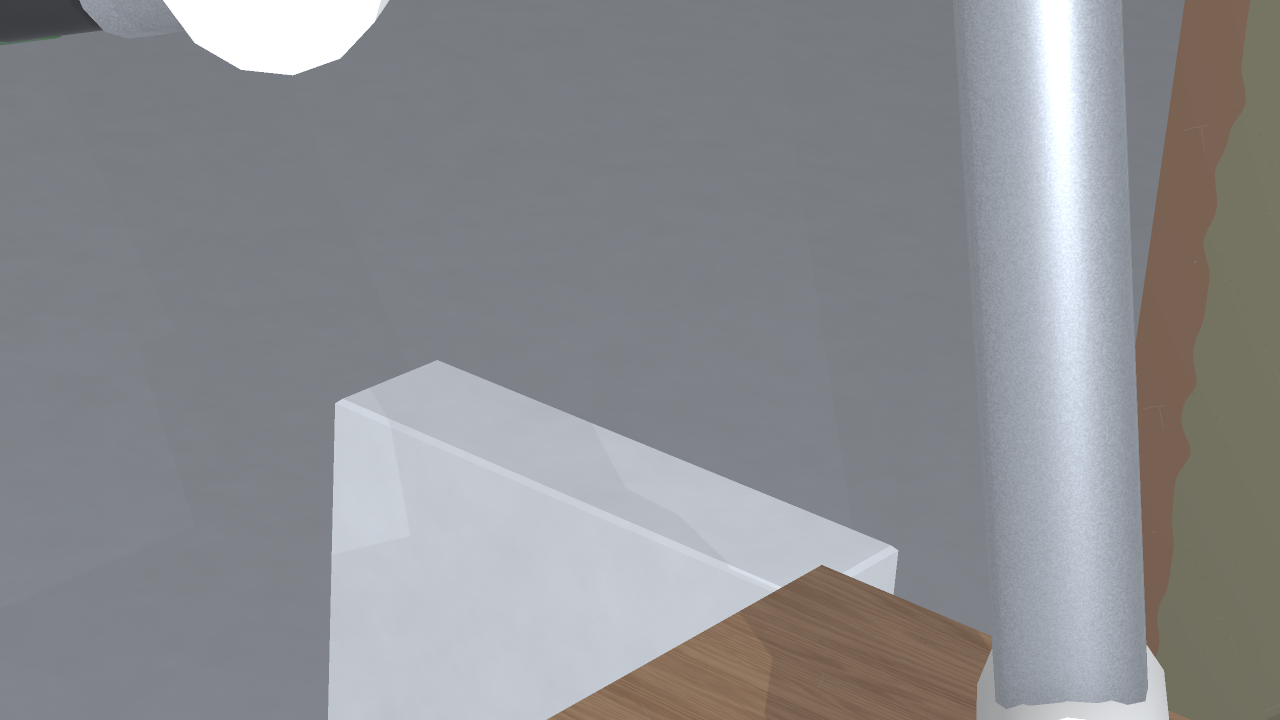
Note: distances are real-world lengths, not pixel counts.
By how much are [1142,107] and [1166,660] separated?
9.407 ft

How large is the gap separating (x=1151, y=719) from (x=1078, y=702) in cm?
3.0

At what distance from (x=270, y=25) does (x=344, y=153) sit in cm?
319.6

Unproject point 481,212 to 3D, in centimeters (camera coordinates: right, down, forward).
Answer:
(-21.1, -19.7, 388.5)

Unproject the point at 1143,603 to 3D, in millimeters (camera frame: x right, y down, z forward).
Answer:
(181, 87, 1046)

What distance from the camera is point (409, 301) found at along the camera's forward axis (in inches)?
141.44

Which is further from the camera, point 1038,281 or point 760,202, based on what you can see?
point 760,202

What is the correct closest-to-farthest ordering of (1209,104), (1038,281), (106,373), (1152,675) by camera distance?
(1038,281) < (1152,675) < (1209,104) < (106,373)

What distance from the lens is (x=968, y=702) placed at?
130.5 centimetres

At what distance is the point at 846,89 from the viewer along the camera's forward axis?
445.6 cm

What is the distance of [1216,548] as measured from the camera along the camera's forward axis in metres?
1.649

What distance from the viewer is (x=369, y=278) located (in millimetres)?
3652

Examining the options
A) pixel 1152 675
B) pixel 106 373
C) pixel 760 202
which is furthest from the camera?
pixel 760 202

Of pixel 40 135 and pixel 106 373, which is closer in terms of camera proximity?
pixel 106 373

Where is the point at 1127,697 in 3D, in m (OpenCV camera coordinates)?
(0.174, 0.121, 1.042)

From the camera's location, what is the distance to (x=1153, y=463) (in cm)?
166.0

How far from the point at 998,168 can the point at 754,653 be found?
42.3cm

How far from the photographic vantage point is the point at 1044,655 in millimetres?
1032

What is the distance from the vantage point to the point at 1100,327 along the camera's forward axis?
98.4 centimetres

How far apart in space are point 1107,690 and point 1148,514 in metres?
0.648

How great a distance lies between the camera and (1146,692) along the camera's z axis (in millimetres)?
1058

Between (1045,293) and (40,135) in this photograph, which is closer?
(1045,293)

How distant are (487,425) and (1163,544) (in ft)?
2.149
